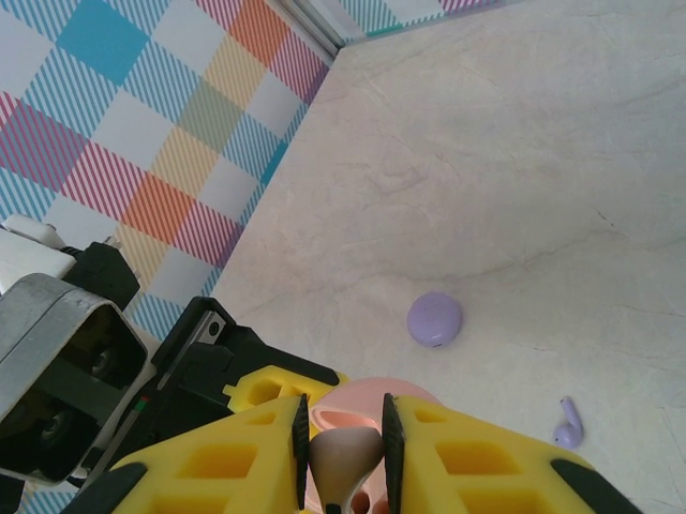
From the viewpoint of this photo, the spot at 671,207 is 11.7 inches away.
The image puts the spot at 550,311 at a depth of 12.7 inches.
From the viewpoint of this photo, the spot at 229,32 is 26.9 inches away.
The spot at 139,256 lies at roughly 26.3 inches from the camera.
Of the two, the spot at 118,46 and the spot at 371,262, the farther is the spot at 118,46.
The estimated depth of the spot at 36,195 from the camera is 22.3 inches.
